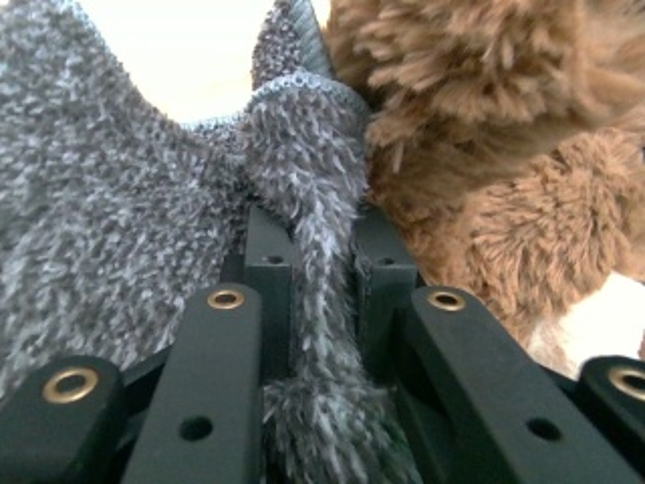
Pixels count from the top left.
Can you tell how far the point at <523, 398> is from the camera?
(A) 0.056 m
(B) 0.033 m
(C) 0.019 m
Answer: A
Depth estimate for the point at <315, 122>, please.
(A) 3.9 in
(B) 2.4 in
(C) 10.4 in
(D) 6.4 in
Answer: A
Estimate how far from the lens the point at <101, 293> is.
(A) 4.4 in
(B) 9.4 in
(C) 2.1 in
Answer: A
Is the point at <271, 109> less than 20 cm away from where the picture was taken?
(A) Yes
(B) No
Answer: A
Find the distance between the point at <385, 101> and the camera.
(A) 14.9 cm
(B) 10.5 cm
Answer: B
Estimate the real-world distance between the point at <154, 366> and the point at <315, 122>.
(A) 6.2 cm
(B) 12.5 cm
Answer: A
